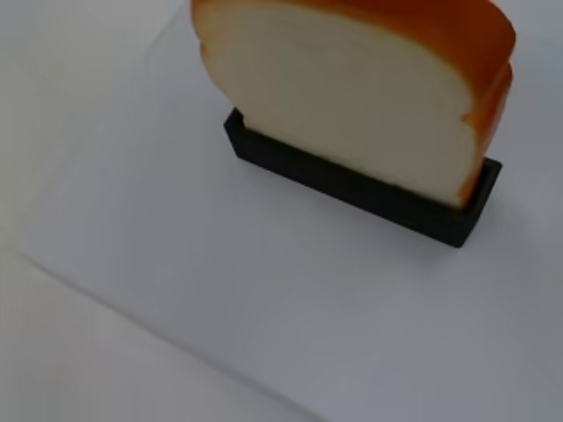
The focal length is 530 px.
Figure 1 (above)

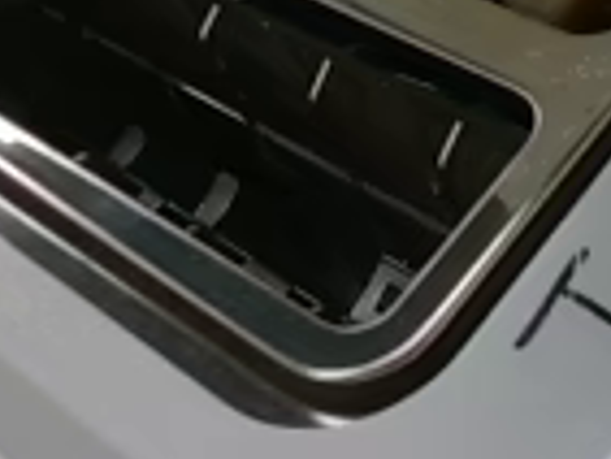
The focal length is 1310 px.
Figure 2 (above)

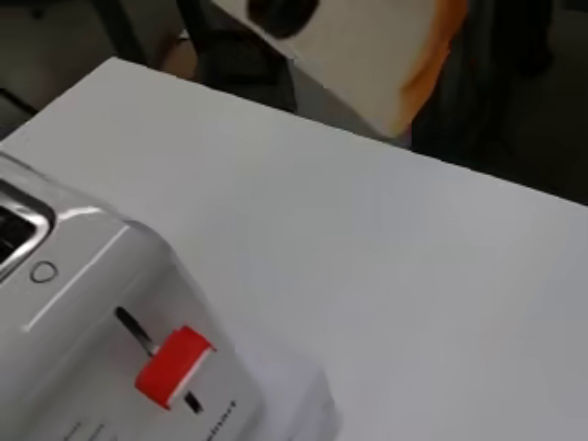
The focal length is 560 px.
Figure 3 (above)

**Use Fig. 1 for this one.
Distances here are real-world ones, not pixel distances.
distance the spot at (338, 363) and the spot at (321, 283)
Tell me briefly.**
The distance is about 5.3 centimeters.

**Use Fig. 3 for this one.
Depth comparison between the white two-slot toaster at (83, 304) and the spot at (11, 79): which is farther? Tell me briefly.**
That would be the spot at (11, 79).

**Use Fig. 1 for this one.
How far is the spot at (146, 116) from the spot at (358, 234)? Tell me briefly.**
That's roughly 19.8 centimeters.

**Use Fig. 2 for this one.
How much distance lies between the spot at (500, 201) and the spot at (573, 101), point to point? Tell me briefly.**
Looks like 1.6 centimeters.

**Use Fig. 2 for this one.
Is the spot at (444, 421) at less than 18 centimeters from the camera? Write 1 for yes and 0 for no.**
1

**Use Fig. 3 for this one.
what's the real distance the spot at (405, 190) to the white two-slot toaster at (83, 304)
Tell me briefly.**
They're about 39.3 centimeters apart.

